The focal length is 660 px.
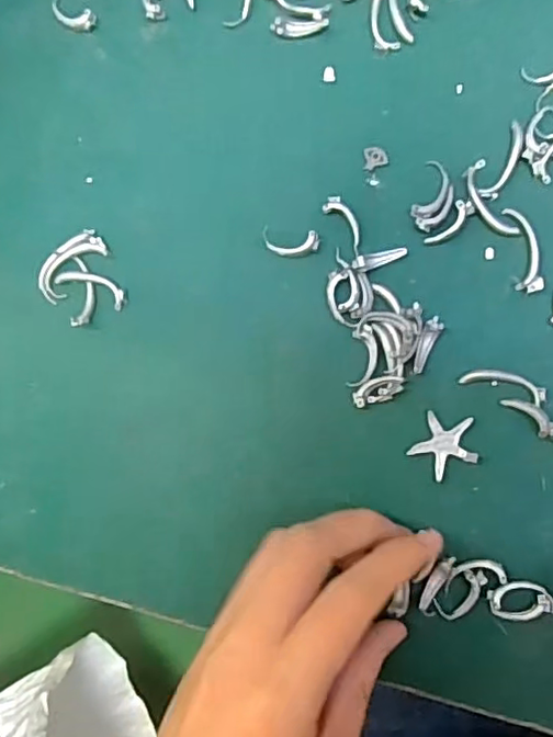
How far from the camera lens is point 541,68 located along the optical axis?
0.25 meters

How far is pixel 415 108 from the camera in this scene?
0.26 m

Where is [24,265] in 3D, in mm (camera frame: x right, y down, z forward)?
(-102, -41, 271)

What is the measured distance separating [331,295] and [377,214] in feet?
0.12

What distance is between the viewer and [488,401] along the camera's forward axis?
24.3 centimetres

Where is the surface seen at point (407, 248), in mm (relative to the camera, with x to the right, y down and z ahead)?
(49, -44, 250)

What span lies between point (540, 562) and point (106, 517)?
16.5cm

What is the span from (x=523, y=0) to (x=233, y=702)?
0.26 metres

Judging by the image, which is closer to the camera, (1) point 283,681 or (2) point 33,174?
(1) point 283,681

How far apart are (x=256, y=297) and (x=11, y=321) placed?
0.10m

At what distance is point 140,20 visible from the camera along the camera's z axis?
27.2cm

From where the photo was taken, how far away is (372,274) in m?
0.25

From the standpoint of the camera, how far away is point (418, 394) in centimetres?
24.6

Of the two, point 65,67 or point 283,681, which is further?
point 65,67

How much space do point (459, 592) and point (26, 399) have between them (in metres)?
0.18

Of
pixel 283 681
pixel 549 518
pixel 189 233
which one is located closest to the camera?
pixel 283 681

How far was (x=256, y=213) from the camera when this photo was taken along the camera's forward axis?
260 millimetres

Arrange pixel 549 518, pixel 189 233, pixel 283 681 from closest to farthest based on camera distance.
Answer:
pixel 283 681, pixel 549 518, pixel 189 233

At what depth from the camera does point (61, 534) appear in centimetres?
26.4

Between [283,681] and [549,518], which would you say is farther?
[549,518]

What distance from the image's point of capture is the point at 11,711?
0.81 m

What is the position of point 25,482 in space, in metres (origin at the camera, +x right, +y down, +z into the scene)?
(-0.102, 0.046, 0.267)

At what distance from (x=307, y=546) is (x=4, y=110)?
0.714ft
